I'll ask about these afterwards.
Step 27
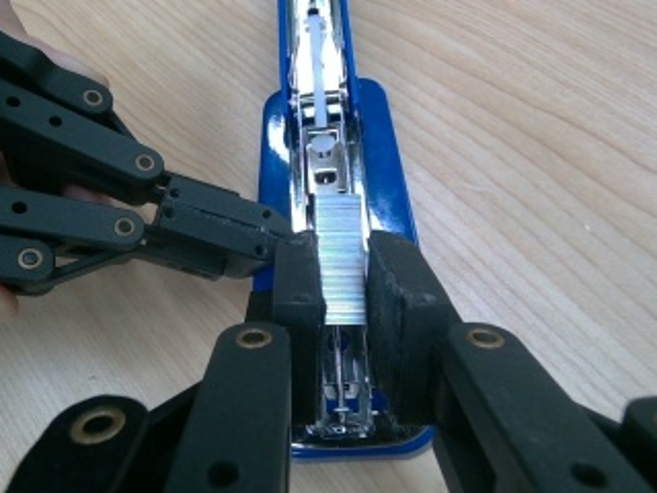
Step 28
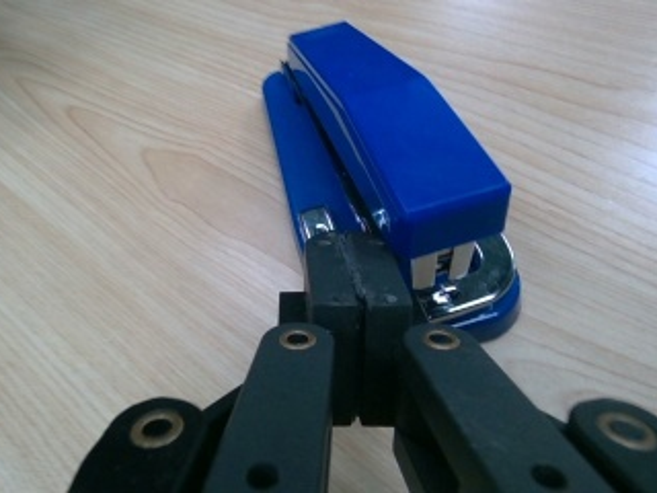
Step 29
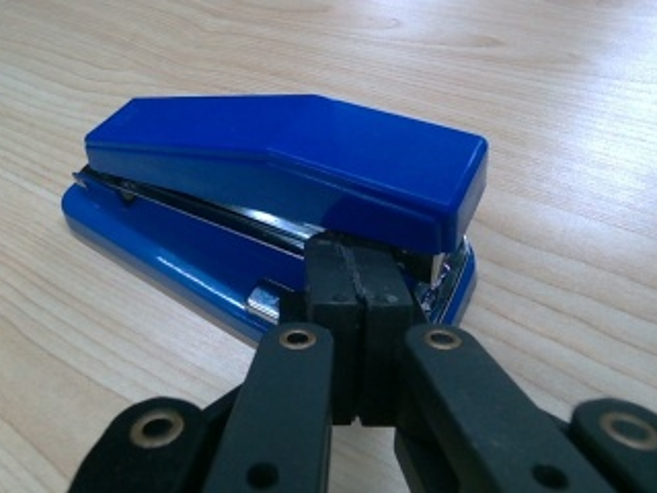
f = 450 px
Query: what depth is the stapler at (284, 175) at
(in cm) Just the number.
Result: 8.6
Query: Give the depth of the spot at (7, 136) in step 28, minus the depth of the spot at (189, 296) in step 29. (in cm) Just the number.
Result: 7.0
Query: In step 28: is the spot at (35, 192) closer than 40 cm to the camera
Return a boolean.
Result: true
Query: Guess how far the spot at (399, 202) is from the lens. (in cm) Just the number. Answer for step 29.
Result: 7.8
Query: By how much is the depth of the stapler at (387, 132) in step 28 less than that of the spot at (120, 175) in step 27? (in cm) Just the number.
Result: 2.0
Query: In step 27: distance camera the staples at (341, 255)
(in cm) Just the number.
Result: 9.5
